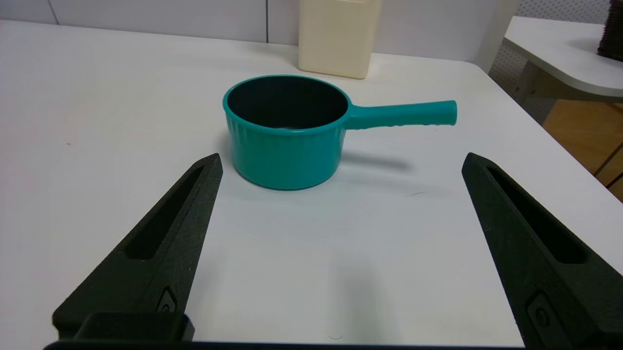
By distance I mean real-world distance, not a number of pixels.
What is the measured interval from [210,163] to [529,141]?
1.319 feet

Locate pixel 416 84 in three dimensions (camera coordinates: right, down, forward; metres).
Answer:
(0.160, -0.144, 0.491)

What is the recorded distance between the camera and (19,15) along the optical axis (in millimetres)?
595

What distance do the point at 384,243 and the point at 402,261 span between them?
0.019 m

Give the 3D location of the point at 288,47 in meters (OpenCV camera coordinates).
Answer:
(-0.047, -0.240, 0.584)

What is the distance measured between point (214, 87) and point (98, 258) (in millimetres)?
284

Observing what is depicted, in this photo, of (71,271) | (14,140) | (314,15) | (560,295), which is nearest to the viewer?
(560,295)

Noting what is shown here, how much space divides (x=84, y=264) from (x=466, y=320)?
0.252 metres

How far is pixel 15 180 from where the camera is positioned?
10.48 inches

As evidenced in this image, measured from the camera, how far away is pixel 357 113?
0.266m

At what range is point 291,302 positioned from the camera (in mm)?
199

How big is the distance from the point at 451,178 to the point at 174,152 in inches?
10.76

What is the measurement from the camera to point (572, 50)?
2.401ft

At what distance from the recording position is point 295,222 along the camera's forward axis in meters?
0.250

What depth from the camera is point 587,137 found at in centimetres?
199.3

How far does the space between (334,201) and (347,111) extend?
0.252 ft

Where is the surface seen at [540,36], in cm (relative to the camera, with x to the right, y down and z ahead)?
(58.7, -36.4, 81.1)

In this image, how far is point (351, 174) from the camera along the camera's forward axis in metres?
0.301

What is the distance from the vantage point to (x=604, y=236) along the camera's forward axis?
26.5 cm

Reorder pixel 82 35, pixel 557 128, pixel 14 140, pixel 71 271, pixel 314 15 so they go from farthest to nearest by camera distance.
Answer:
pixel 557 128 → pixel 82 35 → pixel 314 15 → pixel 14 140 → pixel 71 271

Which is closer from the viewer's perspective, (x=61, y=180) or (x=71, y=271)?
(x=71, y=271)

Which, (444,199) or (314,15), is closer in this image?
(444,199)

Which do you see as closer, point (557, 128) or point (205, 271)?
point (205, 271)
